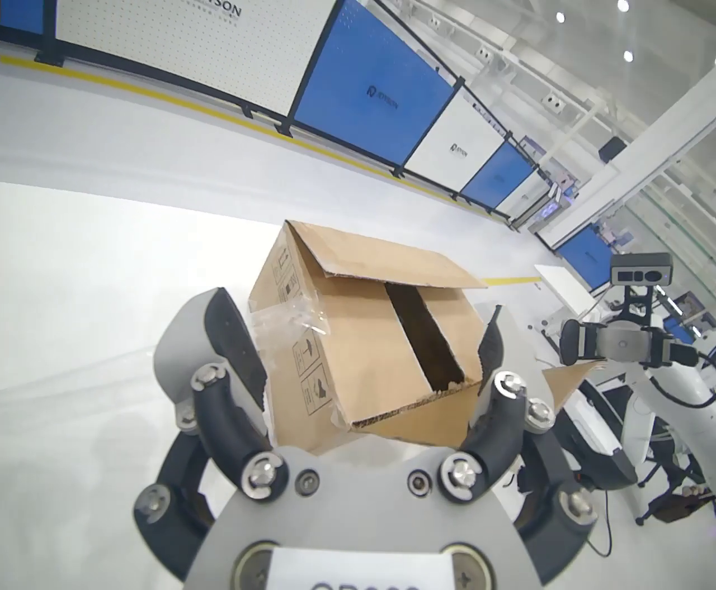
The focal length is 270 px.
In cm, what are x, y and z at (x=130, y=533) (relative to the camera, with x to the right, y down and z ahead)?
(-20.1, 20.4, 20.6)

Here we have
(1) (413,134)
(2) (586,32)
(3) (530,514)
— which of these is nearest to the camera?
(3) (530,514)

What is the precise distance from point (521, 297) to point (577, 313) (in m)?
1.812

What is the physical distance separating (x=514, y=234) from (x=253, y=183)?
473.0 centimetres

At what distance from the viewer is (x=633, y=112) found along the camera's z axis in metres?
4.223

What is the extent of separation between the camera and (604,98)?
4413 millimetres

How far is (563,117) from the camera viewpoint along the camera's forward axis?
4.809 meters

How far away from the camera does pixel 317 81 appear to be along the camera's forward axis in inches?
78.68

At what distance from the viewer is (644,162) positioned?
3924mm

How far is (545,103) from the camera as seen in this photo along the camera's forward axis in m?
4.818

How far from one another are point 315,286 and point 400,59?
265.9cm

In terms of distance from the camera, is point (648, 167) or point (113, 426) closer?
point (113, 426)

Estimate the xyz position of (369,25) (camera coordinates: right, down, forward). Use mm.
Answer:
(32, -1943, 1814)

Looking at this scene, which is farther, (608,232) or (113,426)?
(608,232)

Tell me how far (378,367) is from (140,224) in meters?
0.408

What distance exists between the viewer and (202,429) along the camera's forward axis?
67mm

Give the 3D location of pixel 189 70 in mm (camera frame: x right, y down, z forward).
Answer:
(-1142, -1466, 1625)

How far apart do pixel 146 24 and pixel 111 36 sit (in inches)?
8.50

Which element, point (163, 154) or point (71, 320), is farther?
point (163, 154)

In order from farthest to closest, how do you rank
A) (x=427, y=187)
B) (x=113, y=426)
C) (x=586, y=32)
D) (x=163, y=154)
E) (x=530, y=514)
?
(x=586, y=32) > (x=427, y=187) > (x=163, y=154) > (x=113, y=426) > (x=530, y=514)

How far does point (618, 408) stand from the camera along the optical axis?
161.2 centimetres

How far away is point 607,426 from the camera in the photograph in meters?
1.479

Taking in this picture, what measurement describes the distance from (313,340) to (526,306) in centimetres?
328.2
